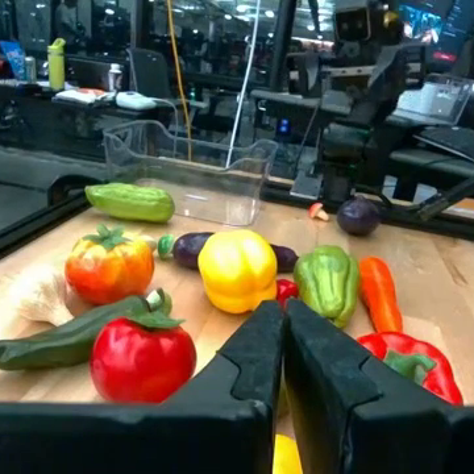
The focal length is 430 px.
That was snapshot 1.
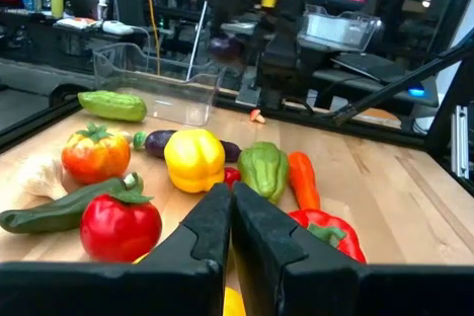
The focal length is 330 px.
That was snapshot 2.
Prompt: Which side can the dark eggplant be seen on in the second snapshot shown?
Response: left

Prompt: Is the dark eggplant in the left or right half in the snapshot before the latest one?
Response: right

